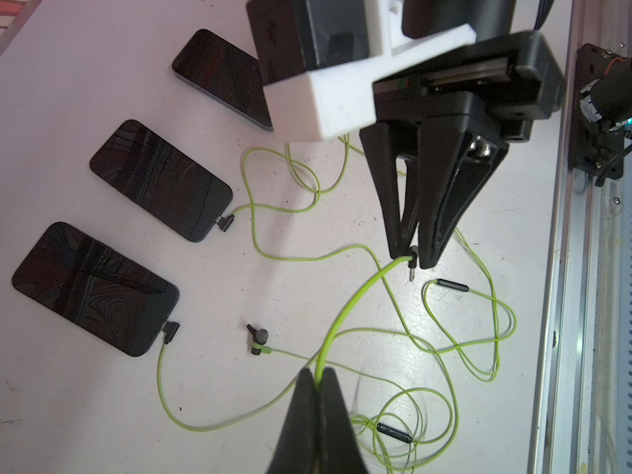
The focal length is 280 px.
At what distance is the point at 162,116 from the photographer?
0.33 m

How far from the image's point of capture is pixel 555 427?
30.8cm

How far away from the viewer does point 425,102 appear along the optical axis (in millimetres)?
142

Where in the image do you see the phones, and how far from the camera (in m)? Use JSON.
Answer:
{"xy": [164, 180], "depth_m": 0.309}

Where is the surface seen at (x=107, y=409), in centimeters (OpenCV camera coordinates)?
(-19.5, 15.0, 26.6)

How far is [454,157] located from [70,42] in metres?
0.46

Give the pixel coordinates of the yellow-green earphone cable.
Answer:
[349, 311]

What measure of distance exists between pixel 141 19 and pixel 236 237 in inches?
11.87

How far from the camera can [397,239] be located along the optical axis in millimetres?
173

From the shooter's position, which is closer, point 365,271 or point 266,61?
point 266,61

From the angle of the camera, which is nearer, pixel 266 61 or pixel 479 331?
pixel 266 61

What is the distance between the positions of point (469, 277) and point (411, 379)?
127mm

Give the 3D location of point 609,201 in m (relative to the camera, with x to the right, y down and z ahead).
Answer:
(0.386, -0.045, 0.373)

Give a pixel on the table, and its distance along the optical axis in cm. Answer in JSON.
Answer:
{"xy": [39, 395], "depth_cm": 26.2}

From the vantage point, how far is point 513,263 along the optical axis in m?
0.34

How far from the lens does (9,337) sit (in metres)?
0.27

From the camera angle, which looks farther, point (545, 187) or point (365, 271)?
point (545, 187)

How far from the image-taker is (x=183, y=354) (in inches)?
11.13

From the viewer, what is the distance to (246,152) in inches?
13.13

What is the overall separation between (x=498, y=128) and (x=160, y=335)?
0.32m
